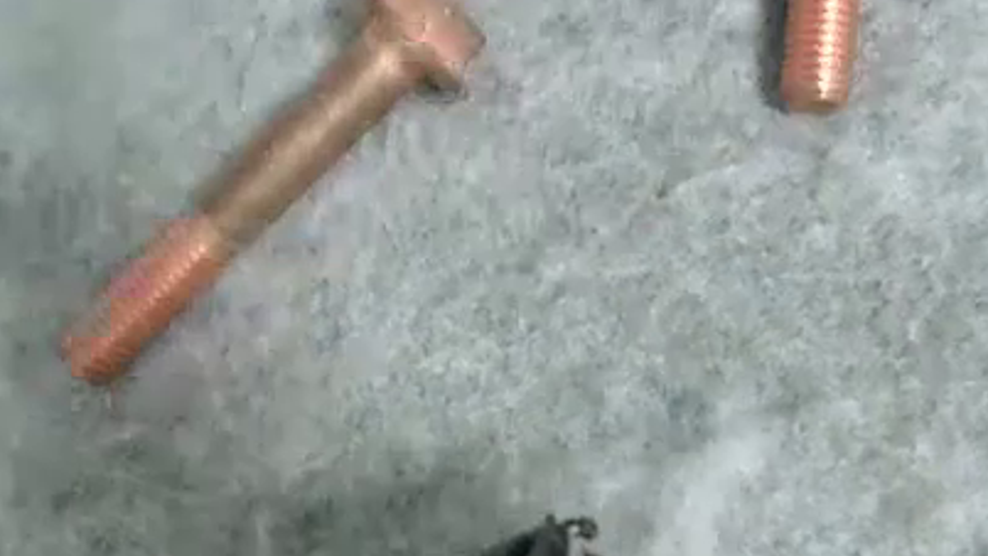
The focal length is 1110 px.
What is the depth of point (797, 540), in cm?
13.8
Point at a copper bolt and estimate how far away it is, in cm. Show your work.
Location: (416, 43)
Endpoints: (110, 380), (451, 2)
Span in the image = √((451 - 110)² + (380 - 2)²) = 509 px
Actual span ≈ 7.1 cm
Distance = focal length · actual span / span in the image = 1110 · 7.1 / 509 = 15.5 cm
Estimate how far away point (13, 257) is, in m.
0.163
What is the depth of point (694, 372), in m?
0.143
